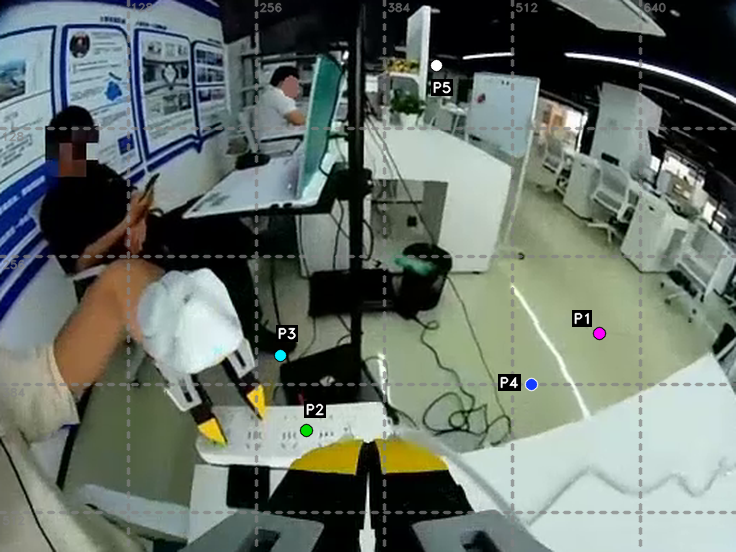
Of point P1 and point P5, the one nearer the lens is point P1.
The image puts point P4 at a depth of 47.0 in.
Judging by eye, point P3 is 51.8 in from the camera.
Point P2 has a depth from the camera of 11.6 in.
